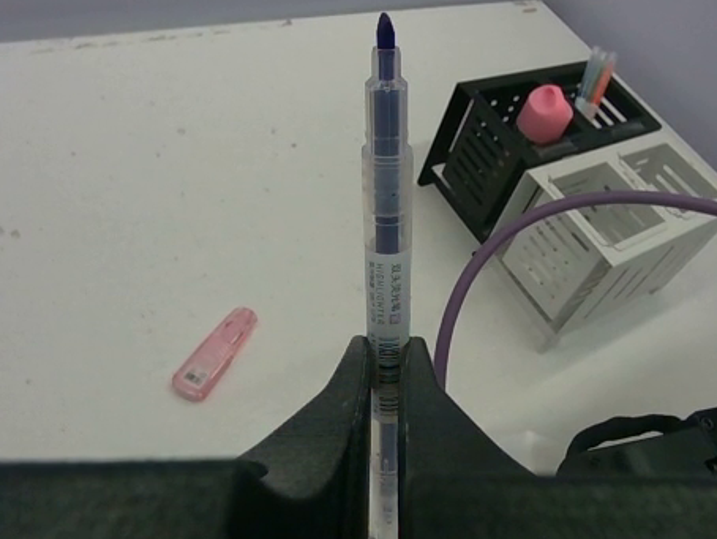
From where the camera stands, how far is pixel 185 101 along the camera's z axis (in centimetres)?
64.4

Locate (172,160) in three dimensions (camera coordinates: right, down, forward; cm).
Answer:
(-17.1, -10.1, 59.2)

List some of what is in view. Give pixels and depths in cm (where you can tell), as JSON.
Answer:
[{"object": "pink capsule", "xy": [212, 354], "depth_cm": 47.0}, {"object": "clear pen", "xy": [384, 192]}]

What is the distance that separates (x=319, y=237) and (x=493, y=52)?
0.436 m

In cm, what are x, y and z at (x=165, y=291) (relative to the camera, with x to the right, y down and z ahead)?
(-15.3, 1.8, 50.7)

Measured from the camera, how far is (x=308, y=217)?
58.4 cm

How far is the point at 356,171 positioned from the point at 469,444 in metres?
0.567

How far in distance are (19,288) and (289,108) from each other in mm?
320

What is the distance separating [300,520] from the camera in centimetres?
4.5

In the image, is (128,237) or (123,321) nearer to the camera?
(123,321)

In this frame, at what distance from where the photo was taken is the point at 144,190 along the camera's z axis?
22.22 inches

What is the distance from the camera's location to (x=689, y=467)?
0.242 meters

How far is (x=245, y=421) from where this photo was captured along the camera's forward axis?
455mm

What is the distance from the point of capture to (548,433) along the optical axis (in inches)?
19.51

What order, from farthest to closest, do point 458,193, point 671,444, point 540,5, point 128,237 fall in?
point 540,5 → point 458,193 → point 128,237 → point 671,444

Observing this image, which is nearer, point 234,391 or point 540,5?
point 234,391

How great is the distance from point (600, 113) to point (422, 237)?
0.233 m

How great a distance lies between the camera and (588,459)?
26.2cm
